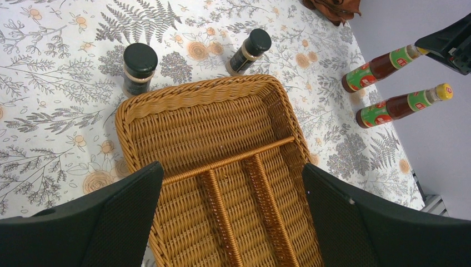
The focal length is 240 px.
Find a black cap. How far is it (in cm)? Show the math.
Location: (139, 55)
Opposite edges: (140, 43), (140, 78)
Apparent size = 78 - 43 = 35 px
Physical size ≈ 4.4 cm
Distance from the camera = focal length · physical size / apparent size = 240 · 4.4 / 35 = 30.2 cm
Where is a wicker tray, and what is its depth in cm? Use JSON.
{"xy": [215, 127], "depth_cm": 42.6}
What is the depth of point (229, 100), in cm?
45.1
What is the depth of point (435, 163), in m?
0.684
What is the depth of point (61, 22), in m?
0.365
